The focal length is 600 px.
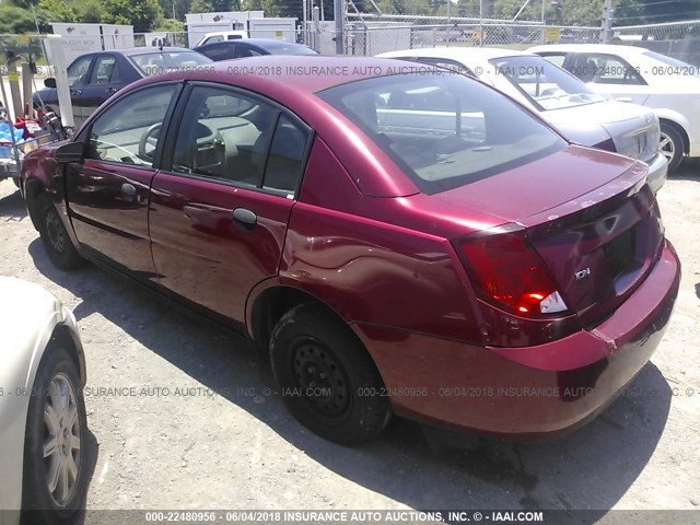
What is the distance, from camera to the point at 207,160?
316cm

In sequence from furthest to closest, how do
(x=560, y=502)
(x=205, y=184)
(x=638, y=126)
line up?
(x=638, y=126)
(x=205, y=184)
(x=560, y=502)

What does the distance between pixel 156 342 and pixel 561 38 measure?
14859 millimetres

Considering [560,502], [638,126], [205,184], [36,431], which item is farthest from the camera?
[638,126]

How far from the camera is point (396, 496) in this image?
8.27ft

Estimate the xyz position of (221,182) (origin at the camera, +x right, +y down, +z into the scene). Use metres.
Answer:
(-0.64, -0.40, 3.01)

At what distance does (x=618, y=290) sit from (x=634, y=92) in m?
5.94

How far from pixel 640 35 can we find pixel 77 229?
51.3 feet

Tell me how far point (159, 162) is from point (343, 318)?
63.2 inches

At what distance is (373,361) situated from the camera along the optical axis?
8.21 feet

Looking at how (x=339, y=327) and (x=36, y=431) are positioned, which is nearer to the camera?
(x=36, y=431)

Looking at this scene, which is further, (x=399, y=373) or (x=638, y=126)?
(x=638, y=126)

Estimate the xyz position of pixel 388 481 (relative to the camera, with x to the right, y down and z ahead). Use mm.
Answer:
(168, 949, 2596)

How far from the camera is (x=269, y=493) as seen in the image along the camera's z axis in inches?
101

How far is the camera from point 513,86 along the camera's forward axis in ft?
18.9

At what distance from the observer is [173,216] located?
3219mm

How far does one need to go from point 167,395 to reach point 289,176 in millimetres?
1436

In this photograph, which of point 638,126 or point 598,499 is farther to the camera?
point 638,126

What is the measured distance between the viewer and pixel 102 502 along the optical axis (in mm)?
2557

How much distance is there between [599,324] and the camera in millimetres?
2273

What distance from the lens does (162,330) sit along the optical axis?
3918 mm

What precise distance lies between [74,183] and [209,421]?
2.05m

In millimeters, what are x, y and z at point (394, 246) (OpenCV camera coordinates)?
(166, -60, 2250)
